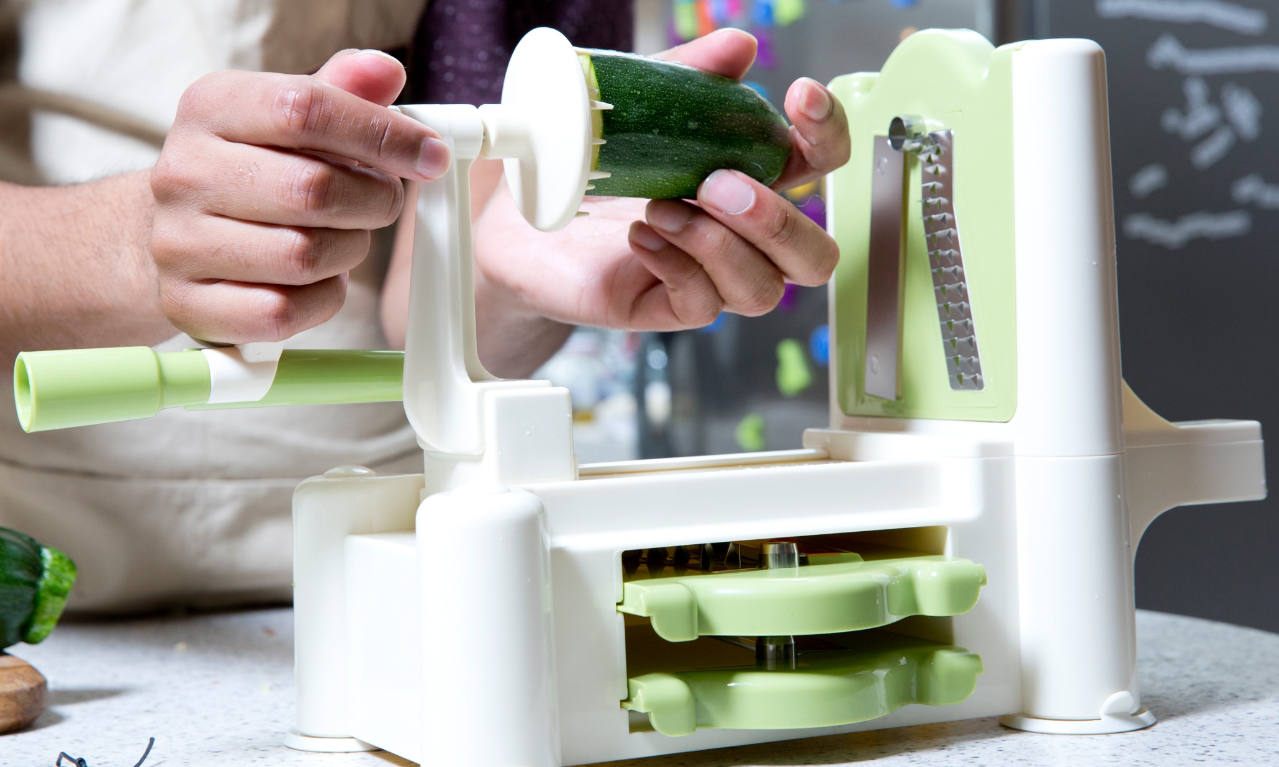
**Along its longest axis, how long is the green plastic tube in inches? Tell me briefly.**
4 in or so.

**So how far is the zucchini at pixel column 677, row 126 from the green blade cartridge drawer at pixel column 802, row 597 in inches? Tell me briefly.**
7 in or so.

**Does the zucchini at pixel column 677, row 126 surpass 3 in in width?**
no

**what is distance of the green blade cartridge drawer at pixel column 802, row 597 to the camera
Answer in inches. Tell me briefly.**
20 in from the camera.

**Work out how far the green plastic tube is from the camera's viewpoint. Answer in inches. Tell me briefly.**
About 21 in.

